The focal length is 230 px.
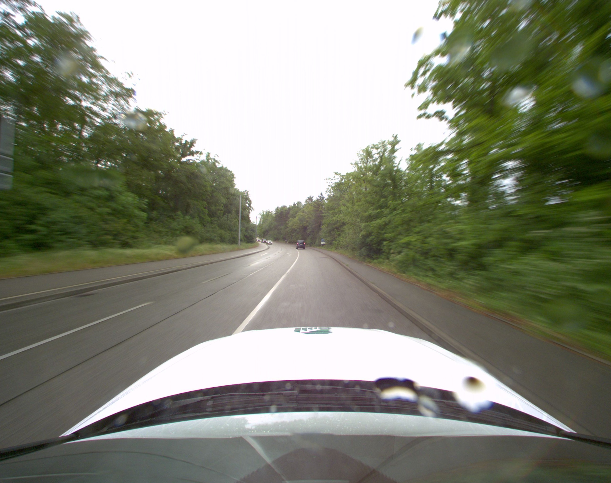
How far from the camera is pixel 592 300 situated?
3.28 meters

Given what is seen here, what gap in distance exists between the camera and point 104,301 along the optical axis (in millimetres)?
5925

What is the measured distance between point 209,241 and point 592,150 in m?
29.4

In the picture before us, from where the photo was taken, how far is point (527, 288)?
160 inches

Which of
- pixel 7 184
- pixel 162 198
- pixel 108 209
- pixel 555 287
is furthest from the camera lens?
pixel 162 198

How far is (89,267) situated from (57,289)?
4597mm

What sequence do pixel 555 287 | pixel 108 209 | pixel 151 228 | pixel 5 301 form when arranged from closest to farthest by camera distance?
pixel 555 287, pixel 5 301, pixel 108 209, pixel 151 228

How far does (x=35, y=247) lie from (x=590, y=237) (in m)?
18.1

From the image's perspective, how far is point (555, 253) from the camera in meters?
4.29

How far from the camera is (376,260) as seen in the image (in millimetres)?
13860

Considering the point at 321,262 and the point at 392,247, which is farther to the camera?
the point at 321,262

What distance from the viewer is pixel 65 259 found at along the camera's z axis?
1003 centimetres

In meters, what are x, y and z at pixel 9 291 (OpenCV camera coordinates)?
(-8.21, 1.38, 6.25)

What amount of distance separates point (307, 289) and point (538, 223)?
19.8 feet

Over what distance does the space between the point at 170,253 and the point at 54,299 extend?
35.2ft

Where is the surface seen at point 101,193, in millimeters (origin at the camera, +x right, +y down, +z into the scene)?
(-13815, -3054, 15172)

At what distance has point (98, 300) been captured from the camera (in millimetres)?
6071

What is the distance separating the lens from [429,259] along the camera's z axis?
8.51m

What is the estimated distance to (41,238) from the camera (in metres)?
10.1

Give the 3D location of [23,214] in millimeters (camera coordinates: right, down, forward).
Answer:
(-12165, -1058, 9706)

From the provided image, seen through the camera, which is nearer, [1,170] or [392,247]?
[1,170]

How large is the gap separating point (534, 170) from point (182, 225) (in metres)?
26.1

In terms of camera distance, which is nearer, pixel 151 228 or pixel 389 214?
pixel 389 214
